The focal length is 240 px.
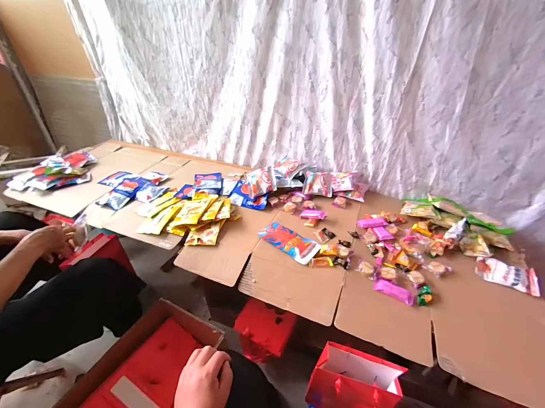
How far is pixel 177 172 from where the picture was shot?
114.7 centimetres

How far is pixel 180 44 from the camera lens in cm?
100.4

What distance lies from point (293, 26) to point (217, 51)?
0.326m

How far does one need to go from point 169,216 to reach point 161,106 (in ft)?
2.103

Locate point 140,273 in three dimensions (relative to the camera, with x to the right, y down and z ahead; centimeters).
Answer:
(-65.3, 34.5, 118.7)

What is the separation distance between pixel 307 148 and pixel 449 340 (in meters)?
0.819

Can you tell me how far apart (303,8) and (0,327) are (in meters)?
1.242

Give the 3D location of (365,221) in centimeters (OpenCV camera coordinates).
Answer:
(33.0, 6.3, 85.1)

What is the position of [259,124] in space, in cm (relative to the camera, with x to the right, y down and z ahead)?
(-6.0, -35.7, 107.8)

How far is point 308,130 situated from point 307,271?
590mm

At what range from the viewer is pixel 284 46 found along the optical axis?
865mm

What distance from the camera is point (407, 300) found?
630mm

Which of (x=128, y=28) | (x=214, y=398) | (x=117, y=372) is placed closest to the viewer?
(x=214, y=398)

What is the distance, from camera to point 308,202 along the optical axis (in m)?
0.924

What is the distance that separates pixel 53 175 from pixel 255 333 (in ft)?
3.635

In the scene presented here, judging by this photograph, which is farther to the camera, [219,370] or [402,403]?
[402,403]

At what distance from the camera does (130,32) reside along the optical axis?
1029 mm

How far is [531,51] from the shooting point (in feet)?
2.108

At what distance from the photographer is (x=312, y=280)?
2.231 feet

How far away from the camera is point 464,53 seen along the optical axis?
0.685 m

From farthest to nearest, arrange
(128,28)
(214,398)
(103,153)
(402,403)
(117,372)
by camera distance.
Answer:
(103,153)
(128,28)
(402,403)
(117,372)
(214,398)

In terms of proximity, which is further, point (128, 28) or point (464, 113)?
point (128, 28)

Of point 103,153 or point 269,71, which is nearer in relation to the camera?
point 269,71
